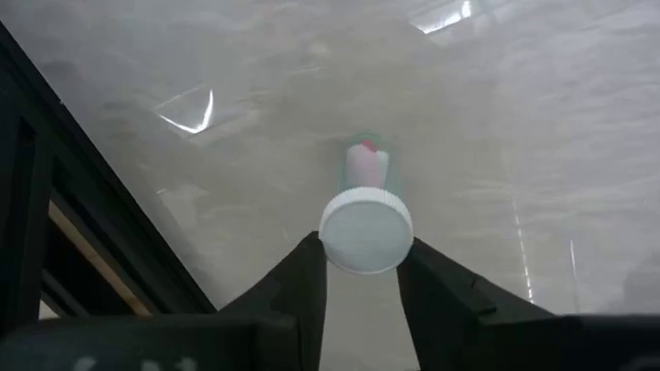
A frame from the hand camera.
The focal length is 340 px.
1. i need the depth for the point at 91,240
~15.9 cm
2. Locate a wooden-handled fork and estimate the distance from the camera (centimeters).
I can't answer that: there isn't a wooden-handled fork in the photo.
